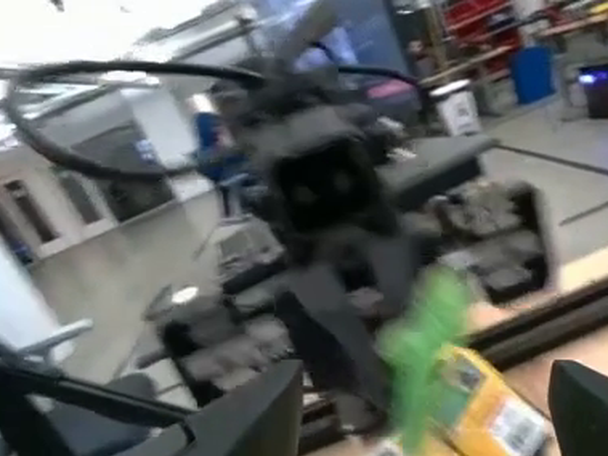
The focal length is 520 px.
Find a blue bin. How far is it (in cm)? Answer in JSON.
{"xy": [531, 61], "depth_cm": 537.6}
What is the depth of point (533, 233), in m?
0.248
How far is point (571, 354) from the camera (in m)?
0.575
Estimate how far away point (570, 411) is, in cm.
9.6
